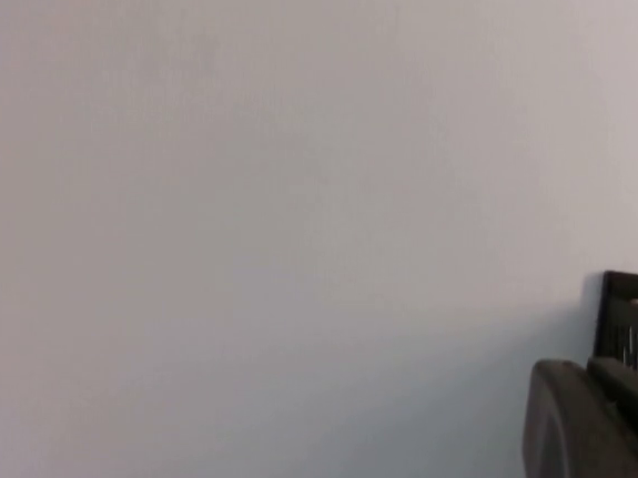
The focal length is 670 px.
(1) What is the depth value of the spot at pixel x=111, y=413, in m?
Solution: It's 0.585 m away.
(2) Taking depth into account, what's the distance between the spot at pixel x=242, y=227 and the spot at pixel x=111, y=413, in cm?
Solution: Close to 19.5 cm.
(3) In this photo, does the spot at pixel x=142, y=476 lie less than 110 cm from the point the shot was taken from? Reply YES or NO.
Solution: YES
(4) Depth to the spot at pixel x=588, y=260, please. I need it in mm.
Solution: Around 598 mm.
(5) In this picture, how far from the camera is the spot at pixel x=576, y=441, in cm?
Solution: I'd say 8.5 cm.
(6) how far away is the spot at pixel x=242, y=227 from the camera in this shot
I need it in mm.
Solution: I'd estimate 577 mm.
